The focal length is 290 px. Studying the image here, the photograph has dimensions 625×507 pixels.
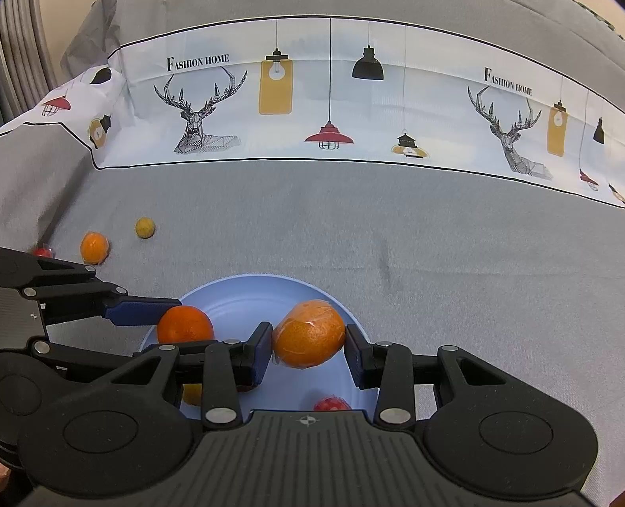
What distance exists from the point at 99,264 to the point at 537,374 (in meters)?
0.52

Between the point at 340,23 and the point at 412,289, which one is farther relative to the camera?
the point at 340,23

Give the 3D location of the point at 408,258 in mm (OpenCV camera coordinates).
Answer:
(107, 5, 316)

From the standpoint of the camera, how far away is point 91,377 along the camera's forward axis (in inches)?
3.46

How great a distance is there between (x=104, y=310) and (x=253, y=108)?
0.47 metres

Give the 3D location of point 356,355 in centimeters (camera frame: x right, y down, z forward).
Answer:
(1.6, 3.7, 10.3)

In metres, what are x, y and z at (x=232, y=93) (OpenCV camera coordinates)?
(-0.152, -0.308, 0.492)

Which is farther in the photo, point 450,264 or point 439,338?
point 450,264

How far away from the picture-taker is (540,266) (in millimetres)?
304

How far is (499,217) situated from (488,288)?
142 millimetres

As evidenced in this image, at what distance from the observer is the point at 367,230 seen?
1.128ft

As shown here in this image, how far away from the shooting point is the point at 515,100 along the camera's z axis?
449 millimetres

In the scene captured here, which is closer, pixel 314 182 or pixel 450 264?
pixel 450 264

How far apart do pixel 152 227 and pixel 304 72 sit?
1.249ft

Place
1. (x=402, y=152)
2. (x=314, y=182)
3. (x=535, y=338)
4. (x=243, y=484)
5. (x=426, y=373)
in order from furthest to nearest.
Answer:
(x=402, y=152) → (x=314, y=182) → (x=535, y=338) → (x=426, y=373) → (x=243, y=484)

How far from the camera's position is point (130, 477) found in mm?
32

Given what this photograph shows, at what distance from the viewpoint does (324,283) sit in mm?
296

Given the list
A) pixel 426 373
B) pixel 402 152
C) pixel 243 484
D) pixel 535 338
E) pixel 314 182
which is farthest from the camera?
pixel 402 152

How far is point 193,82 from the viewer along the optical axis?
1.579 feet

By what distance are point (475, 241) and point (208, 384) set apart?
1.172ft

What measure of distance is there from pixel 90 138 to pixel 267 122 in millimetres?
341

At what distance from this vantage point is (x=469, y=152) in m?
0.47

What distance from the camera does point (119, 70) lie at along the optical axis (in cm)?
44.3
